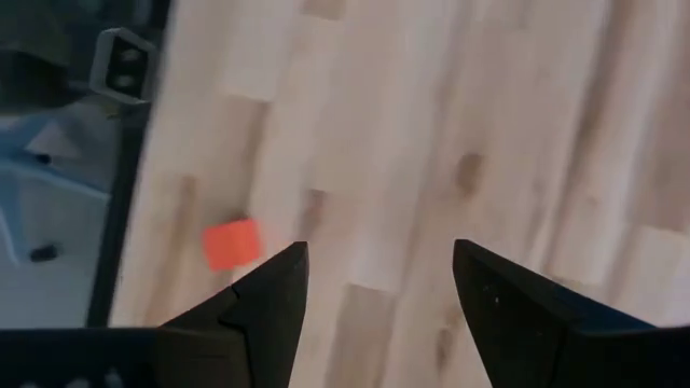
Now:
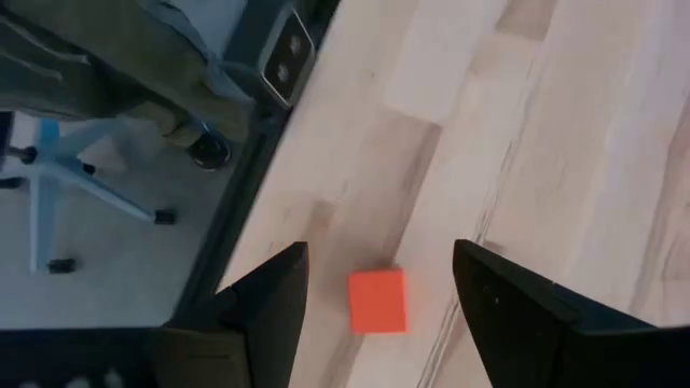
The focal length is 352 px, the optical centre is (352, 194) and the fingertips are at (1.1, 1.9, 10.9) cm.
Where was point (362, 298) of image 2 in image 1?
[219, 243]
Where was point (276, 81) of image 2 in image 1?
[121, 87]
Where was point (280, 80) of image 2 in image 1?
[125, 85]
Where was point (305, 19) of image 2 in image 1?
[143, 27]
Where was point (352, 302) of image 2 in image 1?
[207, 248]
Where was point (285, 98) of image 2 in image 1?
[136, 97]
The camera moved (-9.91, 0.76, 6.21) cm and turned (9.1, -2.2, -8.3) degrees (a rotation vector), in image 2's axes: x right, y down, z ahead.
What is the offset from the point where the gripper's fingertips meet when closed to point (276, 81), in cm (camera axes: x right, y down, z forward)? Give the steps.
Same point in image 1: (121, 87)
Lens distortion: small
Without the rotation = (121, 87) rotated by (-9.1, 2.2, 8.3) degrees = (161, 118)
Shift in x = 161 − 276 = -115 px
Pixels from centre = 161 − 352 = -191 px
Depth = (focal length × move right − pixels from centre × move ahead) ÷ shift = (352 × (-9.91) − (-191) × 6.21) ÷ (-115) = (-3488.32 − (-1186.11)) ÷ (-115) = -2302.21 ÷ (-115) = 20.0 cm
Right of the camera = (x − centre x) × depth ÷ focal length = (276 − 352) × 20.0 ÷ 352 = -4.3 cm
Down from the camera = (y − centre y) × depth ÷ focal length = (81 − 194) × 20.0 ÷ 352 = -6.4 cm
From the fingertips = (right, down, depth) − fingertips = (-4.3, -6.4, 20.0) − (1.1, 1.9, 10.9) = (-5.4, -8.3, 9.1) cm
If I closed now, would that point be between the fingertips? no
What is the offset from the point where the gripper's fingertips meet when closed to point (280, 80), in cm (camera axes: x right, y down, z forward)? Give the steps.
Same point in image 1: (125, 85)
Lens distortion: small
Without the rotation = (125, 85) rotated by (-9.1, 2.2, 8.3) degrees = (165, 117)
Shift in x = 165 − 280 = -115 px
Pixels from centre = 165 − 352 = -187 px
Depth = (focal length × move right − pixels from centre × move ahead) ÷ shift = (352 × (-9.91) − (-187) × 6.21) ÷ (-115) = (-3488.32 − (-1161.27)) ÷ (-115) = -2327.05 ÷ (-115) = 20.2 cm
Right of the camera = (x − centre x) × depth ÷ focal length = (280 − 352) × 20.2 ÷ 352 = -4.1 cm
Down from the camera = (y − centre y) × depth ÷ focal length = (80 − 194) × 20.2 ÷ 352 = -6.5 cm
From the fingertips = (right, down, depth) − fingertips = (-4.1, -6.5, 20.2) − (1.1, 1.9, 10.9) = (-5.2, -8.4, 9.3) cm
If I closed now, would that point be between the fingertips? no
